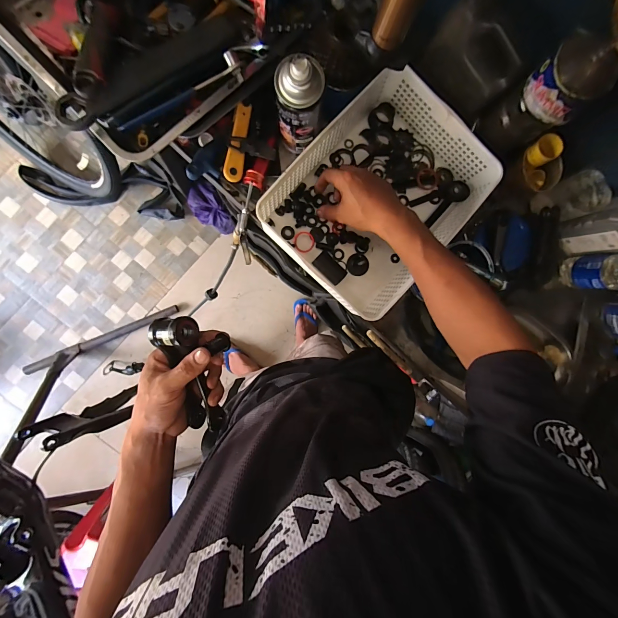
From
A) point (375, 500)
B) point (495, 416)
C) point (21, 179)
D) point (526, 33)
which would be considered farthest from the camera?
point (21, 179)

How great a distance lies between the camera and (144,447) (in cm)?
33.6

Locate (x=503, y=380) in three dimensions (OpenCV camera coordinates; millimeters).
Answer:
(197, 72, 303)

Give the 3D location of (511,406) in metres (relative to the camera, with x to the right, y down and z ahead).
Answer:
(0.185, 0.089, 0.274)

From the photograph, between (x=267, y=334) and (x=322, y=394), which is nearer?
(x=322, y=394)

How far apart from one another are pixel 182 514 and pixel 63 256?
1413 mm

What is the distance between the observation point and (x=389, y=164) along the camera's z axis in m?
0.52

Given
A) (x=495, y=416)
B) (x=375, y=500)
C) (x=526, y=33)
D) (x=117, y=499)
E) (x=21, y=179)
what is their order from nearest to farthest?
(x=375, y=500) → (x=495, y=416) → (x=117, y=499) → (x=526, y=33) → (x=21, y=179)

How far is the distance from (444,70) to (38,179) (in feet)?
5.06

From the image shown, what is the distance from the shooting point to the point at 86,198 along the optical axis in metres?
1.26

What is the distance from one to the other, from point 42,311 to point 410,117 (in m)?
1.55

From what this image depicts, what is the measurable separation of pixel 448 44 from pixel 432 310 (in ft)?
1.23

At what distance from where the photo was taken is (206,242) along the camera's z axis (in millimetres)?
1355

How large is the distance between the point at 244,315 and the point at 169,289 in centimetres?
34.7

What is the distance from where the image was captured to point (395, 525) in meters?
0.20

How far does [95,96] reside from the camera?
1.234 ft

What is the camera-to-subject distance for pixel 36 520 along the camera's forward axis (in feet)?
1.86

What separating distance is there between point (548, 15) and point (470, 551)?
56.8 centimetres

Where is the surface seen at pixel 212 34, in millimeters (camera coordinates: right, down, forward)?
(-133, -377, 411)

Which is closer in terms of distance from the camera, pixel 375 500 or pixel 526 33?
pixel 375 500

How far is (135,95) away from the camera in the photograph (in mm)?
395

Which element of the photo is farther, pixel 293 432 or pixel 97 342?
pixel 97 342

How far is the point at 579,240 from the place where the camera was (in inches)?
21.31
